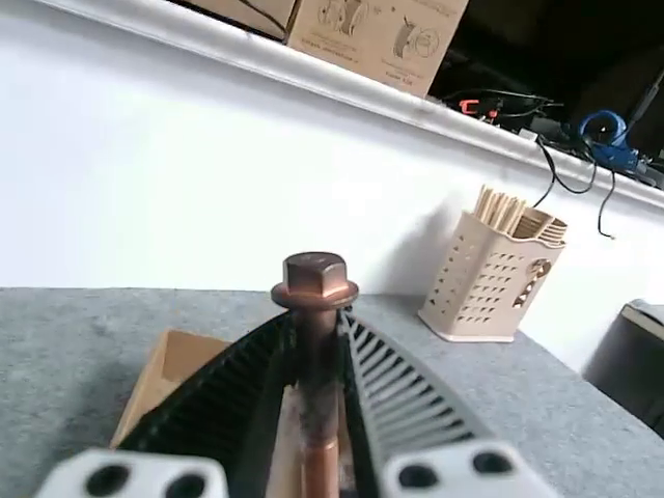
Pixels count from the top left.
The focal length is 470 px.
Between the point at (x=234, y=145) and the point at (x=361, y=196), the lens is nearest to the point at (x=234, y=145).
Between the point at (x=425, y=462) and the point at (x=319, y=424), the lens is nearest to the point at (x=425, y=462).
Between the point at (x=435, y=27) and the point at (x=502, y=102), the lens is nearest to the point at (x=435, y=27).
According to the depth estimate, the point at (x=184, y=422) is 9.0 centimetres from the camera.
